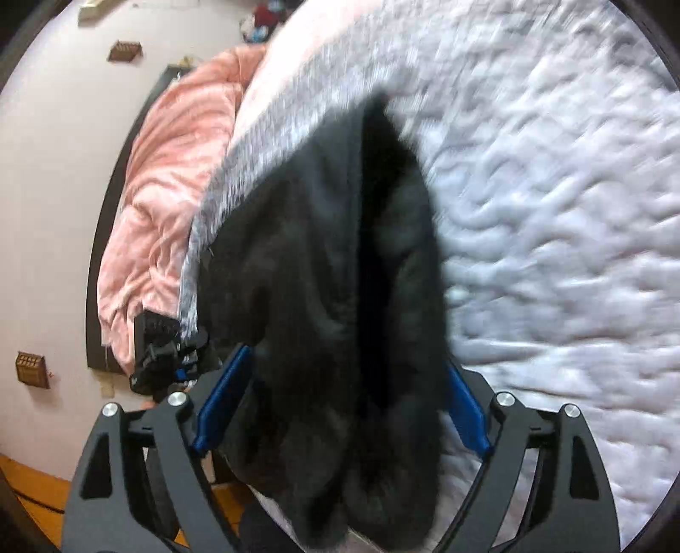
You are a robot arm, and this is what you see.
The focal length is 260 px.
From where the picture was taken, the pink blanket near (170, 183) is about 648 mm away.
The range from the camera to the spot at (460, 349) is 104 mm.
From the spot at (436, 237) to the white quilted bedspread near (553, 213) it is 59 mm.
Measured from the camera, the white quilted bedspread near (553, 213) is 76 mm away.
Looking through the camera, the spot at (362, 98) is about 178 mm away.
The spot at (355, 254) is at a depth of 133 mm.
The scene depth at the spot at (354, 437) is 129 mm.
As for the spot at (543, 386) and the spot at (436, 237), the farther away is the spot at (436, 237).
